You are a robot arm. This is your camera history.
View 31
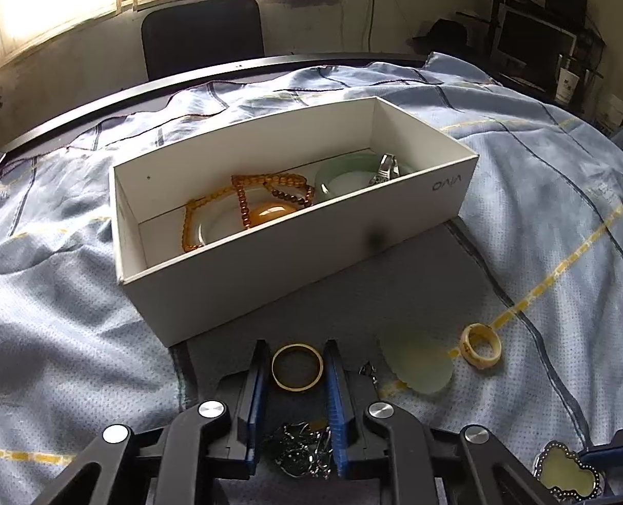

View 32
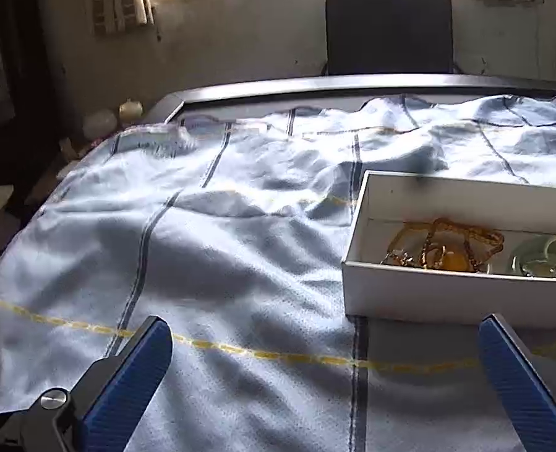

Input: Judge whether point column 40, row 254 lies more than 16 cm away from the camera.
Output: Yes
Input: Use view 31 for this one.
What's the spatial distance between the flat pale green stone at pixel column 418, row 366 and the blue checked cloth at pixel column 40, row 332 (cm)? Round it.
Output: Approx. 18 cm
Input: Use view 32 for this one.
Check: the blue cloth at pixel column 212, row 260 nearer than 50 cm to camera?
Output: Yes
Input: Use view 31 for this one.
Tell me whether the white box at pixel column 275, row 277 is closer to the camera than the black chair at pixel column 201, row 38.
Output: Yes
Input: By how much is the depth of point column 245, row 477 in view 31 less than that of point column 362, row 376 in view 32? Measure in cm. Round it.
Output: 13 cm
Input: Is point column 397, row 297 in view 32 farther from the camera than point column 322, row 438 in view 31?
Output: Yes
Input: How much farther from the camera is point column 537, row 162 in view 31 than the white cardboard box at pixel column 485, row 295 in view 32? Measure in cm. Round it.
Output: 5 cm
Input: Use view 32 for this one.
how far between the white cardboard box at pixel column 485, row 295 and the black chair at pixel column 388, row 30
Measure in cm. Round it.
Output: Approx. 115 cm
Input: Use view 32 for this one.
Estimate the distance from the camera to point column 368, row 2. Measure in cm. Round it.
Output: Approx. 105 cm
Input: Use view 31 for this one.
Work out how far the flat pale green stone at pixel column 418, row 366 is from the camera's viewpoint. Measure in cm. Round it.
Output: Approx. 12 cm
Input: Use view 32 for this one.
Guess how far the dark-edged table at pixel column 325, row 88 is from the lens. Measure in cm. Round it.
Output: Approx. 56 cm
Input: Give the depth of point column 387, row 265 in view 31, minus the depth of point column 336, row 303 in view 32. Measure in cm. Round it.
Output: -8 cm
